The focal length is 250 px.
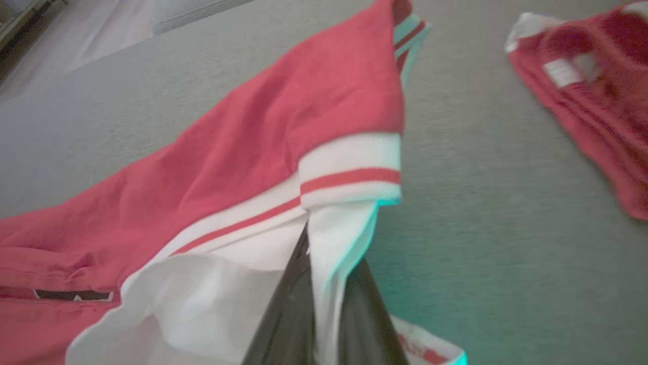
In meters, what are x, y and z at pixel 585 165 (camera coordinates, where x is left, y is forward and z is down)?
(-0.146, 0.133, -0.021)

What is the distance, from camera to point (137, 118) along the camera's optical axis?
0.228 m

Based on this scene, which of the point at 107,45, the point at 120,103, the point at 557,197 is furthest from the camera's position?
the point at 107,45

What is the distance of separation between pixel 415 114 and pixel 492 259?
101 millimetres

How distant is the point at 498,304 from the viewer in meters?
0.120

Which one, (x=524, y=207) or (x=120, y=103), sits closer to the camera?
(x=524, y=207)

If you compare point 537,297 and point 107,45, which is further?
point 107,45

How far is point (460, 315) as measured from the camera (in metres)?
0.123

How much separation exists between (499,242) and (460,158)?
0.172 ft

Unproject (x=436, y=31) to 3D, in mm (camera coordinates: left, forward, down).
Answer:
(-91, 199, -139)

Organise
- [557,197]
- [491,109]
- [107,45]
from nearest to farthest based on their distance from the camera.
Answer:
[557,197], [491,109], [107,45]

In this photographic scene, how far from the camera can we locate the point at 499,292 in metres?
0.122

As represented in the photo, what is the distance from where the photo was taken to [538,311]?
4.54 inches

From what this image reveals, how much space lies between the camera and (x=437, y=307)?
12.6 centimetres

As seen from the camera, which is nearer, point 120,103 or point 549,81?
point 549,81

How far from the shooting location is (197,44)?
27.1 centimetres

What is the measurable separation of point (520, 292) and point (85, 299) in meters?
0.258

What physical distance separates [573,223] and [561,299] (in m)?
0.040

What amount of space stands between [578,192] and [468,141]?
0.063 m

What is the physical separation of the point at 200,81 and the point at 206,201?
14.8cm

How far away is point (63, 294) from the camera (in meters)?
0.163

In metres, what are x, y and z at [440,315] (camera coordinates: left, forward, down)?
(-0.058, 0.124, 0.056)

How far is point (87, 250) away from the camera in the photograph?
16.5 centimetres
